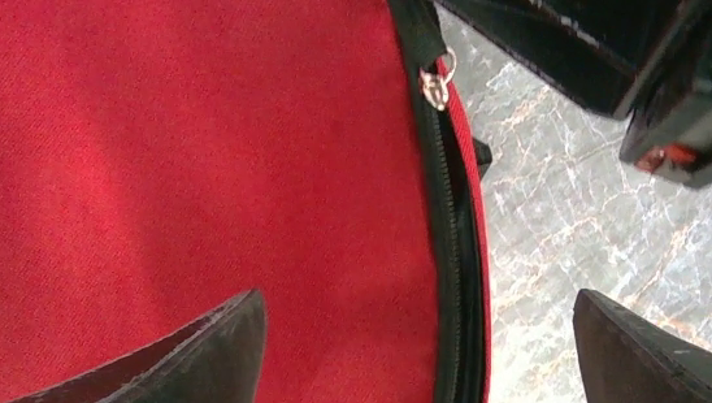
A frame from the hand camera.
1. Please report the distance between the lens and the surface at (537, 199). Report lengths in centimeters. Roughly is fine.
Somewhere near 30 centimeters.
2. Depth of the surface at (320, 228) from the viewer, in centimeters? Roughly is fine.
Depth: 19 centimeters.
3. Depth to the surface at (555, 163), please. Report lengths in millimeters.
Estimated at 299 millimeters.
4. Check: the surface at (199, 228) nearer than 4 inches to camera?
No
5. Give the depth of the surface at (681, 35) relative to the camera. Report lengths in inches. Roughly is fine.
It's 3 inches away.
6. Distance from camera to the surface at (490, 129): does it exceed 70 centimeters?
No
